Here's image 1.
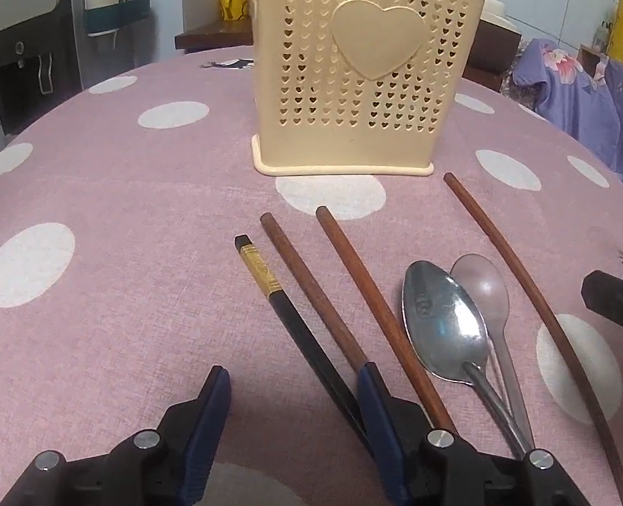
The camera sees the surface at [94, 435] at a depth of 10.0cm.
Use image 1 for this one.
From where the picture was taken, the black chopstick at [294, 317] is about 14.6cm away.
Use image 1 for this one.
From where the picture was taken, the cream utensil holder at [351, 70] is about 18.6cm away.
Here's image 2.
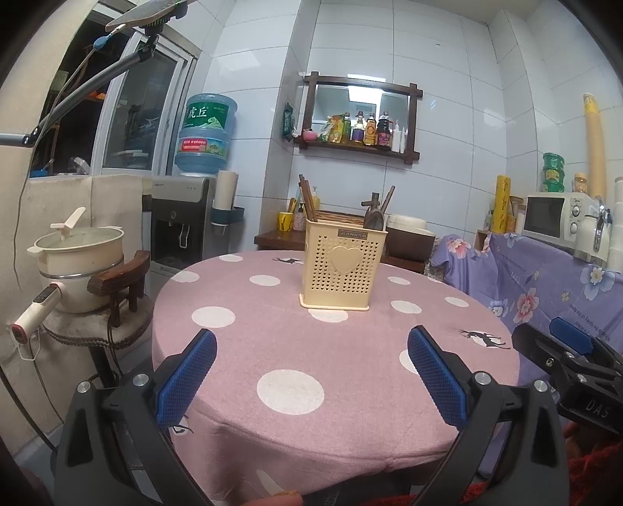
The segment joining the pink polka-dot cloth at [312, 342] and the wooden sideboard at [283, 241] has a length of 80.1cm.
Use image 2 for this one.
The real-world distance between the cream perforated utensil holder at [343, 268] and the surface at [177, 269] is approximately 85.8cm.
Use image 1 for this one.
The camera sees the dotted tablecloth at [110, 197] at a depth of 20.2cm.
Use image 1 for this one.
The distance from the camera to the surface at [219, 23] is 84.5cm.
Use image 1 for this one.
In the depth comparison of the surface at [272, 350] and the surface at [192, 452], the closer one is the surface at [192, 452].
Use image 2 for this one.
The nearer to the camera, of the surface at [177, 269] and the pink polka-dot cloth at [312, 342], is the pink polka-dot cloth at [312, 342].
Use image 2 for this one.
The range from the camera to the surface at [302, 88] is 127.9cm.
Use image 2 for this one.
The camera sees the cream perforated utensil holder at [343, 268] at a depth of 41.8cm.
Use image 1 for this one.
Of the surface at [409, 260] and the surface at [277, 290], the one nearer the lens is the surface at [277, 290].
